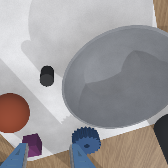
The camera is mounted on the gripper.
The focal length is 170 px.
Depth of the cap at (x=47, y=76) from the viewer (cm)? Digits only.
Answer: 20.6
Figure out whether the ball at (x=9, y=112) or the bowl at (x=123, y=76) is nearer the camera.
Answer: ball
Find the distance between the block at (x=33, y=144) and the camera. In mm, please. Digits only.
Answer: 268
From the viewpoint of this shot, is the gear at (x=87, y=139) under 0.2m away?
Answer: no
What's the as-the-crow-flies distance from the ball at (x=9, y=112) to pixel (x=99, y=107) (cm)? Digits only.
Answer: 12.8
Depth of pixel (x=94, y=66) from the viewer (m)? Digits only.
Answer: 0.234
